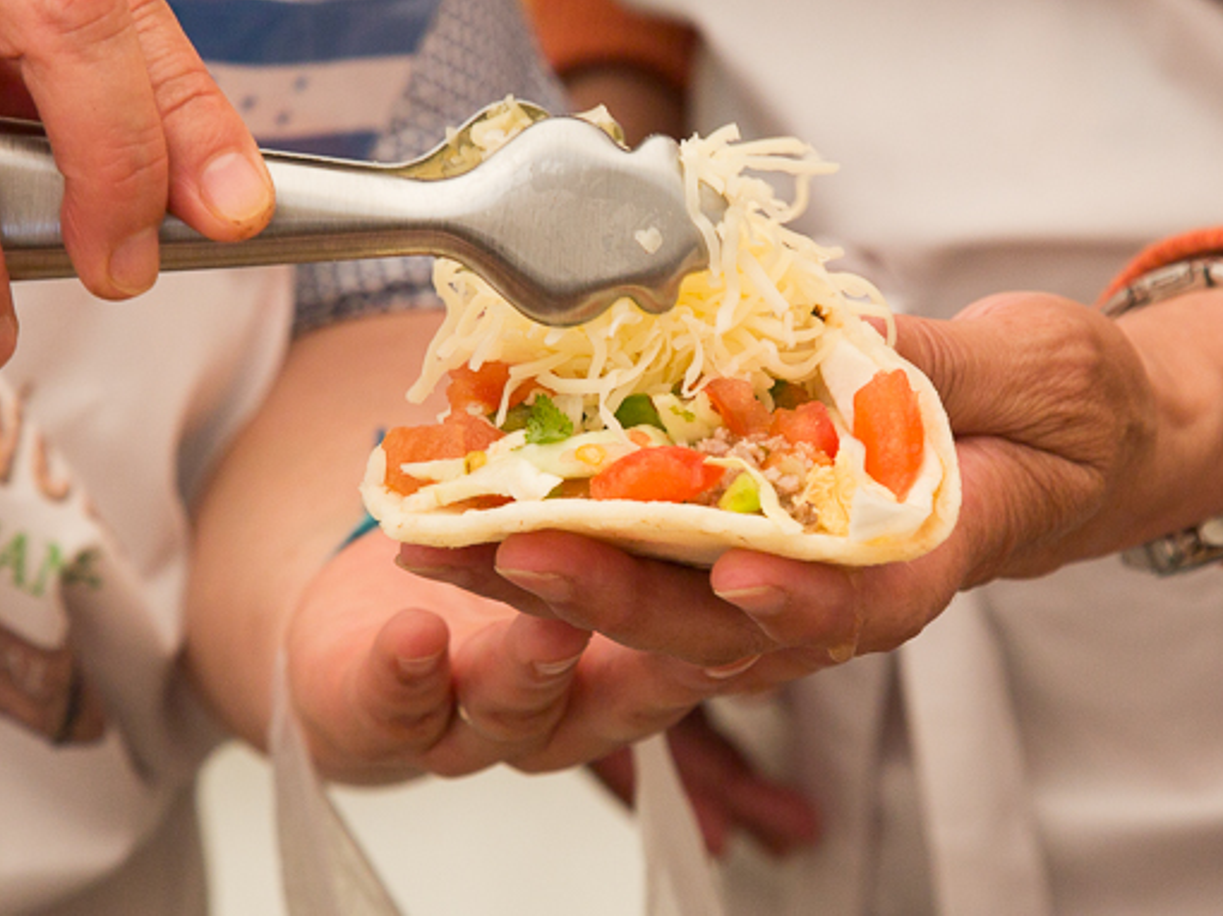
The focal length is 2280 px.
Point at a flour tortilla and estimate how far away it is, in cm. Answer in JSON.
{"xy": [711, 523], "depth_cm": 40.2}
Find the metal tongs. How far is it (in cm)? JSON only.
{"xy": [324, 207], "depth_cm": 41.2}
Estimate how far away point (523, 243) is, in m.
0.419
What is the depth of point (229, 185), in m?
0.403
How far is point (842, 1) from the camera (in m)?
0.711
